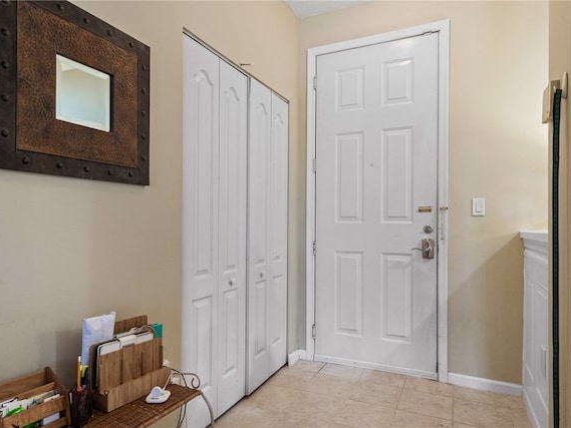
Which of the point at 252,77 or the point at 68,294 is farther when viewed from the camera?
the point at 252,77

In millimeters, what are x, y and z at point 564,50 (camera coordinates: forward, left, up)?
(1071, -833, 488)

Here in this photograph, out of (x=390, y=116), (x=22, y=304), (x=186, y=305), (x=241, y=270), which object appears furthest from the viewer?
(x=390, y=116)

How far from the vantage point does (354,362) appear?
267cm

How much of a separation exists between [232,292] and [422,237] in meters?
1.36

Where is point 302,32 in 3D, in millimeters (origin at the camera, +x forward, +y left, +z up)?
(2857, -136, 1445)

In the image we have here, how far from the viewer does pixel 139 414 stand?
41.7 inches

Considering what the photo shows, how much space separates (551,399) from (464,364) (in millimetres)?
1295

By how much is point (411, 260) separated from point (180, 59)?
1.92 m

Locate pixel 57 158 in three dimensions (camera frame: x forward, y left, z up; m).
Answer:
(1.09, 0.69, 0.17)

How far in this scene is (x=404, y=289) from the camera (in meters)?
2.53

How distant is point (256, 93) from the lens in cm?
225

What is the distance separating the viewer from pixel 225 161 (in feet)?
6.42

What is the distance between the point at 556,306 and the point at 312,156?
195 centimetres

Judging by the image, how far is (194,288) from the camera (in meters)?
1.74

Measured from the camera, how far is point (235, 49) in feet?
6.66

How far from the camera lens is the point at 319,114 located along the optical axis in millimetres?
2796

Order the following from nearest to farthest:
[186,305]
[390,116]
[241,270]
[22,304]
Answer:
1. [22,304]
2. [186,305]
3. [241,270]
4. [390,116]

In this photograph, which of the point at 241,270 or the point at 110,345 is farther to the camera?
the point at 241,270

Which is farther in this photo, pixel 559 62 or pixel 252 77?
pixel 252 77

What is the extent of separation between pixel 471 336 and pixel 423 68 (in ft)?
6.01

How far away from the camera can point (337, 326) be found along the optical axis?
2.73 metres

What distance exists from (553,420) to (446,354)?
135 cm
